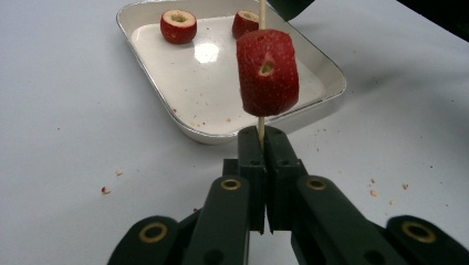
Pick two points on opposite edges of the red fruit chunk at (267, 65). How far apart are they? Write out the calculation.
Real span ≈ 2.7 cm
Edges: (264, 30), (272, 114)
Span in pixels = sqrt((272 - 264)^2 + (114 - 30)^2) = 84 px
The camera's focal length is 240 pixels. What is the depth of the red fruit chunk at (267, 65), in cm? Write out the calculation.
Distance = focal length * real span / span in pixels = 240 * 2.7 / 84 = 7.7 cm
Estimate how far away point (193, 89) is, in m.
0.173
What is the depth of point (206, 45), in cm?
20.8
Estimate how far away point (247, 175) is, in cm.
7.5
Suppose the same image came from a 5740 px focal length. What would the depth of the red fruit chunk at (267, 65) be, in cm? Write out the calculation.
Distance = focal length * real span / span in pixels = 5740 * 2.7 / 84 = 184.5 cm
